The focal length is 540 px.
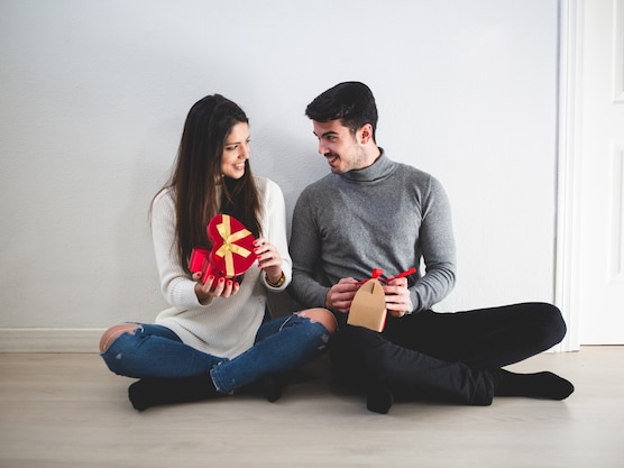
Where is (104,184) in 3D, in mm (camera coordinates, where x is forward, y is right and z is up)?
(1866, -715, 171)

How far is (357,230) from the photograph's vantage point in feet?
5.49

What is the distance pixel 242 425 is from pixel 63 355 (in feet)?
3.03

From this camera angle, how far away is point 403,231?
5.43ft

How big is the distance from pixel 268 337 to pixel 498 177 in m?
0.95

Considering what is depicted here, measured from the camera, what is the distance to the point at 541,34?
177cm

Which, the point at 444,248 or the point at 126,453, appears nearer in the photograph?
the point at 126,453

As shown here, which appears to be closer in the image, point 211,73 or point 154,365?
point 154,365

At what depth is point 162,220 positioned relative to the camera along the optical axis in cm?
159

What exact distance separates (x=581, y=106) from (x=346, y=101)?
2.71ft

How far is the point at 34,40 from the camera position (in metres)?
1.83

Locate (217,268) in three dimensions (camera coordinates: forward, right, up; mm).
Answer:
(1431, -252, -92)

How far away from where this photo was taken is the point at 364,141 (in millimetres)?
1634

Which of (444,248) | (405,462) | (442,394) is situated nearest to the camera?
(405,462)

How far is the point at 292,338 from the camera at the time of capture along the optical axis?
1451 mm

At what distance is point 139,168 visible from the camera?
6.09 ft

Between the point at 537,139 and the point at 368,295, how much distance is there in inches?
34.0

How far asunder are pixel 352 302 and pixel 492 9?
43.0 inches

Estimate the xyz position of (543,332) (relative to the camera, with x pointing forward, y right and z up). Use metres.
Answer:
(1.42, 0.61, -0.26)

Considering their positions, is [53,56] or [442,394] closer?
[442,394]

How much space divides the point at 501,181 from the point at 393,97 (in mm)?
463

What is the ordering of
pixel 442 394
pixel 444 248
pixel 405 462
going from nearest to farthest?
1. pixel 405 462
2. pixel 442 394
3. pixel 444 248

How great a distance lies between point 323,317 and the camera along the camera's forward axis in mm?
1488
